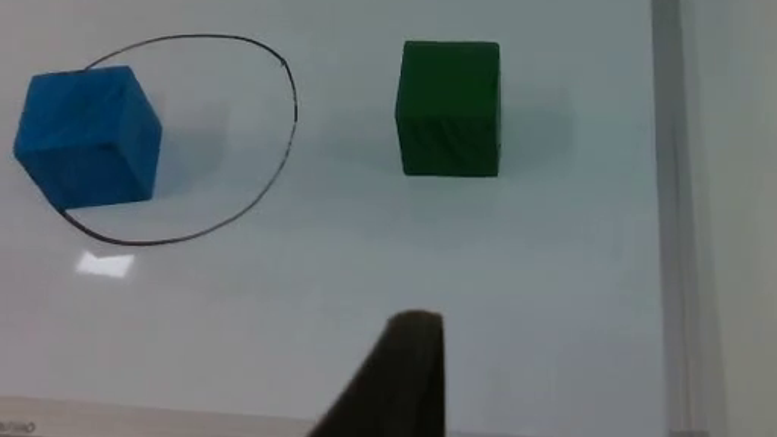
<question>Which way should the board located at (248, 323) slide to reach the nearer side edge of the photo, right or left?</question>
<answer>Left.</answer>
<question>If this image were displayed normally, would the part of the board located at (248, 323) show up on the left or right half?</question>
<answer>Left.</answer>
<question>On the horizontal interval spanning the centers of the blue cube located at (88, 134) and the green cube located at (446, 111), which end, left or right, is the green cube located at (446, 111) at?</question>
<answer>Right.</answer>
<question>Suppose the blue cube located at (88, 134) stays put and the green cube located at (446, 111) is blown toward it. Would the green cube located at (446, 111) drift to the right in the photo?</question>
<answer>No.</answer>
